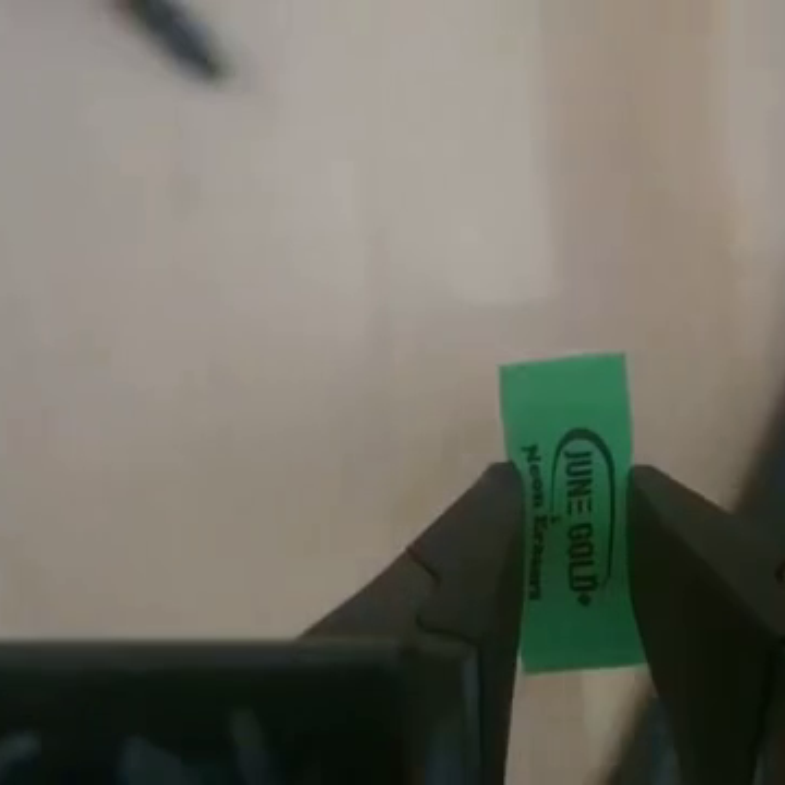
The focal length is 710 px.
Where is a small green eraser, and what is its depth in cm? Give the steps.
Location: (568, 506)
Endpoints: (561, 358), (586, 667)
Apparent size = sqrt((586 - 561)**2 + (667 - 358)**2) = 310 px
Actual size ~ 4.4 cm
Depth = focal length * actual size / apparent size = 710 * 4.4 / 310 = 10.1 cm
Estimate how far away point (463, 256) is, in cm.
17.7
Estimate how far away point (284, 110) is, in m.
0.170
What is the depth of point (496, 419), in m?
0.179
